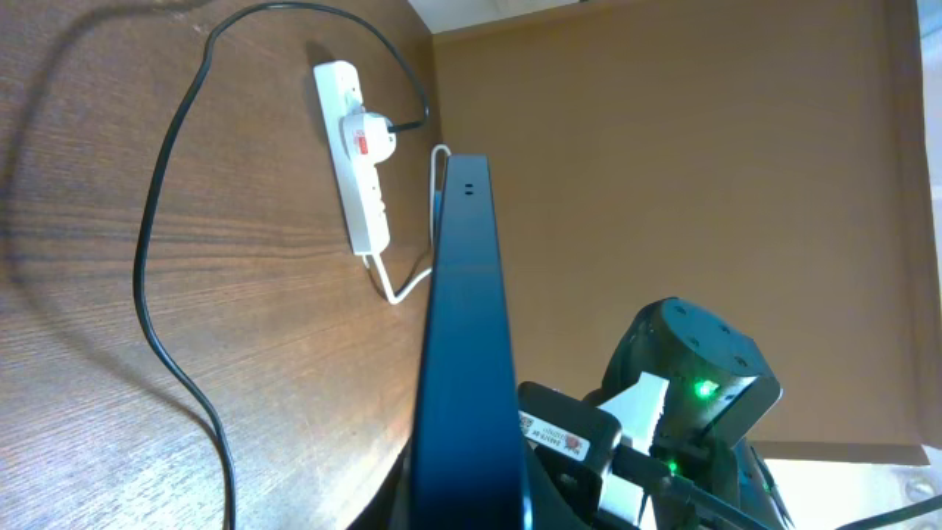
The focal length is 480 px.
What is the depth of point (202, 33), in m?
0.34
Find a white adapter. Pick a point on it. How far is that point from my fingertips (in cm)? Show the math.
Where the fingertips would meet: at (466, 435), depth ≈ 9.5 cm
White adapter: at (361, 139), depth ≈ 48.1 cm
Ahead = object depth - fingertip depth = 48.1 - 9.5 = 38.6 cm
Right of the fingertips ≈ -11.0 cm
Down from the fingertips ≈ -16.1 cm
Distance = √(ahead² + right² + down²) = √(38.6² + (-11.0)² + (-16.1)²) = 43.2 cm
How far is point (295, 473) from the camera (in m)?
0.40
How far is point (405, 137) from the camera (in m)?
0.74
